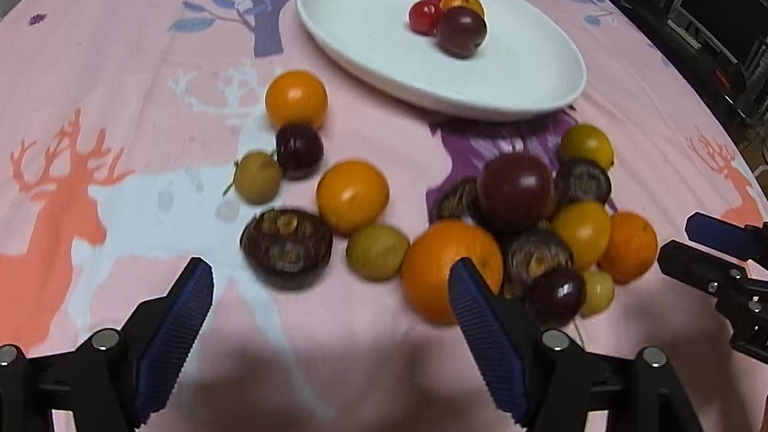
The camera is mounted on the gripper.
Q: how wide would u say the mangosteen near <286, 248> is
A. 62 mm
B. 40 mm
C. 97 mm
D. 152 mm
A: B. 40 mm
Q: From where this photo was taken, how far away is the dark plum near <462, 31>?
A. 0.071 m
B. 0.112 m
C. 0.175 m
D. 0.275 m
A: D. 0.275 m
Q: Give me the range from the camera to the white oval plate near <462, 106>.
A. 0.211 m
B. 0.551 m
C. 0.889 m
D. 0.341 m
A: A. 0.211 m
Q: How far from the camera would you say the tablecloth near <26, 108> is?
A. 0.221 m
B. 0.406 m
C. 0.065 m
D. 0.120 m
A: A. 0.221 m
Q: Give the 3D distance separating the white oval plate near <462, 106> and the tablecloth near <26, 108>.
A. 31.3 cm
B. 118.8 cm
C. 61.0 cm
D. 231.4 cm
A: A. 31.3 cm
